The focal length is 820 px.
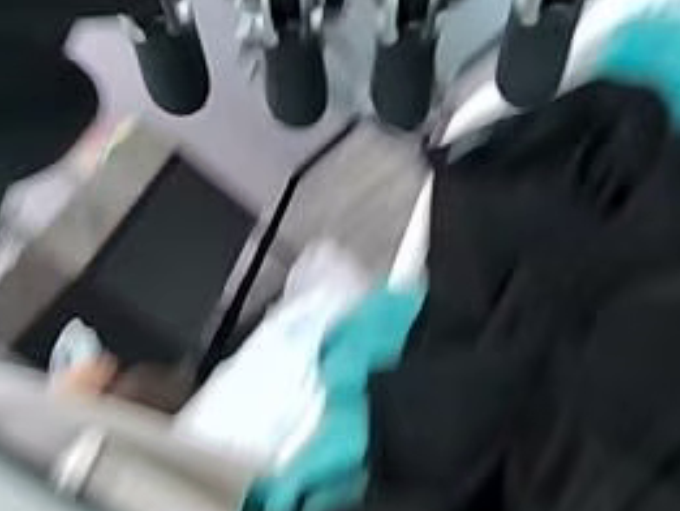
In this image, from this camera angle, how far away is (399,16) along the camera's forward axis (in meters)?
0.153

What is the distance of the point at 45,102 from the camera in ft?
0.192

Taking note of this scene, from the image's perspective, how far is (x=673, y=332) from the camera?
0.599 ft

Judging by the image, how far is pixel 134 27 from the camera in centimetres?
15.7

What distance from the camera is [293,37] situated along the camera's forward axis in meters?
0.155

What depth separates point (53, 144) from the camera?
6.1cm

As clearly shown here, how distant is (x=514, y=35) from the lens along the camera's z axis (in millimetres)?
147
